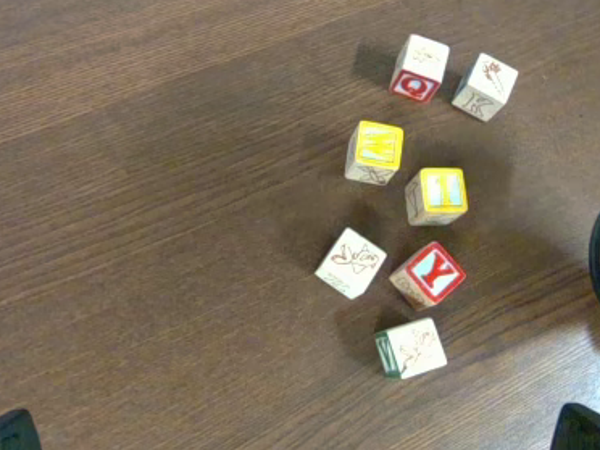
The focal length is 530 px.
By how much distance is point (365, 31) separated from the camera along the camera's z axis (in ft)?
1.360

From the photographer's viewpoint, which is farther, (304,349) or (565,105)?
(565,105)

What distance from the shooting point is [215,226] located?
1.153ft

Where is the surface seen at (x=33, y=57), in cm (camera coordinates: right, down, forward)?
(-18.7, -11.7, 37.0)

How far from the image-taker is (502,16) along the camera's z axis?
0.437 metres

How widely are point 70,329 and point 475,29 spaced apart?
1.236 ft

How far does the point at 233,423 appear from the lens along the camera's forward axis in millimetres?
315

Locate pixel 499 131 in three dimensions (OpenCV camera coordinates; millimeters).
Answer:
(153, -71, 404)

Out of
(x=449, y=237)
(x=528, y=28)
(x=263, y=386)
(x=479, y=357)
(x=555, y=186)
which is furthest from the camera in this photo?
(x=528, y=28)

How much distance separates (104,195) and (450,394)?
26.4cm

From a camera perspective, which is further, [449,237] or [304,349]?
[449,237]

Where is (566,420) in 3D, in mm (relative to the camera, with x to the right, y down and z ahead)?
(46, 34, 89)

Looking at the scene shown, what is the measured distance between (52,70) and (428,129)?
273 mm

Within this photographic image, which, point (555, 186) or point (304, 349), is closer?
point (304, 349)

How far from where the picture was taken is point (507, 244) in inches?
14.80

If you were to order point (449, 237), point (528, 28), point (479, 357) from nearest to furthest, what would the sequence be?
point (479, 357), point (449, 237), point (528, 28)

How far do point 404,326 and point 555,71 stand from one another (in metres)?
0.261

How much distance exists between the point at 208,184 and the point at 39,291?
12.7cm

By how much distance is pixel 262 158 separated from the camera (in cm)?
37.1

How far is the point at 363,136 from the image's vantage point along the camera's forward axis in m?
0.351

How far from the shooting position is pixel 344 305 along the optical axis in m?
0.347

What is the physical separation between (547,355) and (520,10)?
283mm

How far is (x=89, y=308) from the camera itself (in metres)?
0.325
